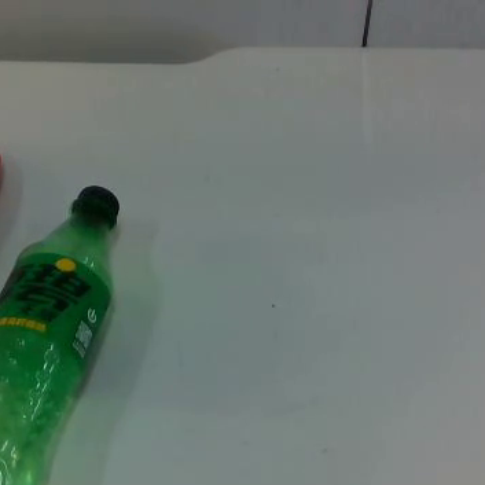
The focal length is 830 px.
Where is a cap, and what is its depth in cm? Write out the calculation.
Position in the image: (95, 202)
Opposite edges: (79, 196), (116, 212)
Apparent span = sqrt((116 - 79)^2 + (212 - 196)^2) = 40 px
Actual span: about 2.7 cm
Distance from the camera = focal length * actual span / apparent span = 830 * 2.7 / 40 = 56.0 cm
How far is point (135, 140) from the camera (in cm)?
65.1
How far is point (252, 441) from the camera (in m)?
0.46
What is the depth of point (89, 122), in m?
0.67
